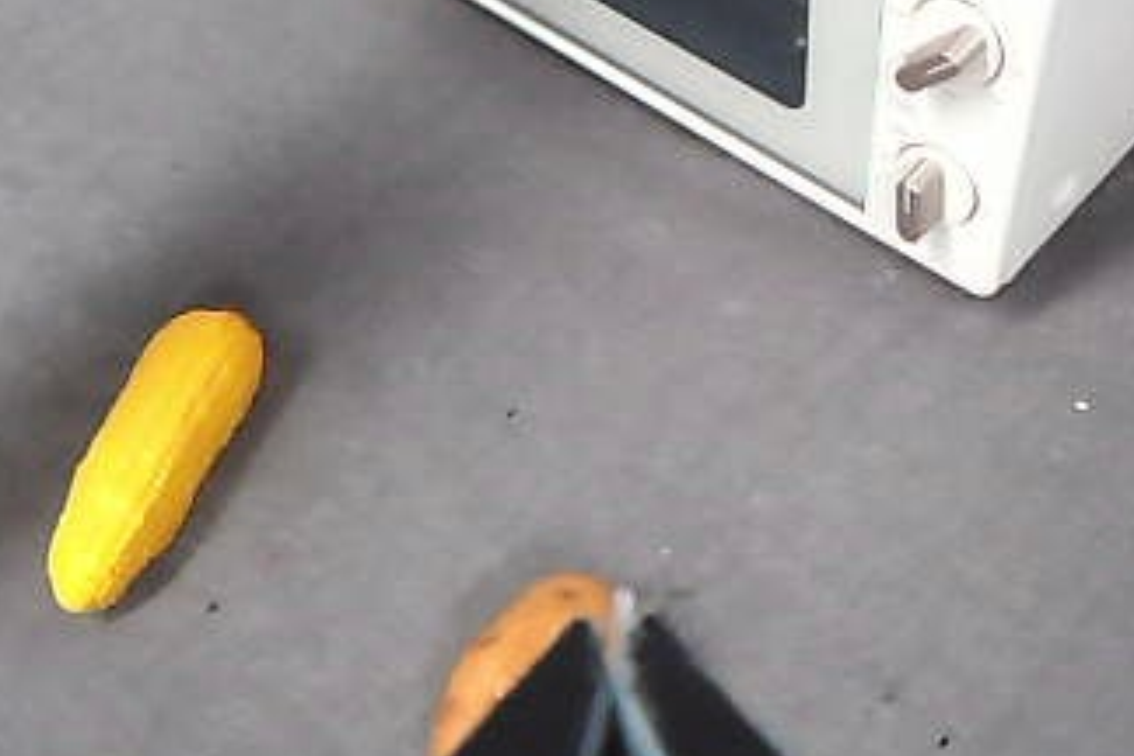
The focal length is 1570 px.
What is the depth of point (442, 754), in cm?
52.2
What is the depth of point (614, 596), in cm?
55.7
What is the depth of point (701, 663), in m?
0.58
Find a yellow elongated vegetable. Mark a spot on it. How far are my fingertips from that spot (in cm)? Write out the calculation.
Where the fingertips would meet: pixel (618, 656), depth ≈ 13.4 cm
Yellow elongated vegetable: pixel (162, 456), depth ≈ 60.5 cm
Forward = object depth - fingertip depth = 60.5 - 13.4 = 47.1 cm
Right of the fingertips ≈ -17.5 cm
Down from the fingertips ≈ 1.4 cm
Total distance = √(forward² + right² + down²) = √(47.1² + (-17.5)² + 1.4²) = 50.3 cm
